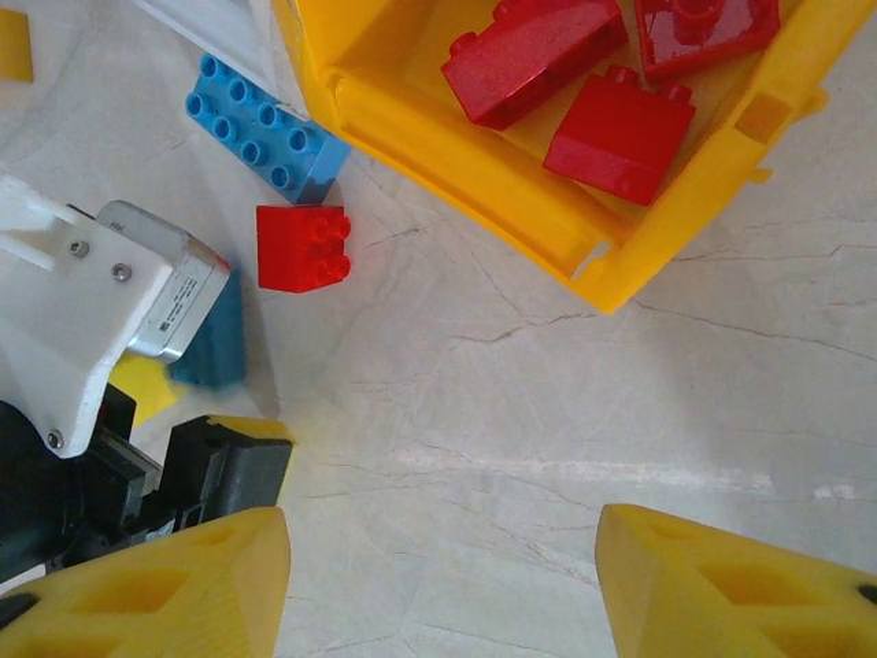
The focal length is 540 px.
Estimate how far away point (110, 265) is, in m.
0.160
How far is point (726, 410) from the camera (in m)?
0.181
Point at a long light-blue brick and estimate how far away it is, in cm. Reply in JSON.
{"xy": [267, 130], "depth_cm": 20.5}
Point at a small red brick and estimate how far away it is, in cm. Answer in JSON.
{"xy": [304, 247], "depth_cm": 19.9}
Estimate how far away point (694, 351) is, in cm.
18.1
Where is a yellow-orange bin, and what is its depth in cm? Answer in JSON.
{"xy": [452, 158], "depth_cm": 15.6}
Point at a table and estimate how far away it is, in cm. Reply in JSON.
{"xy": [617, 411], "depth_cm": 19.6}
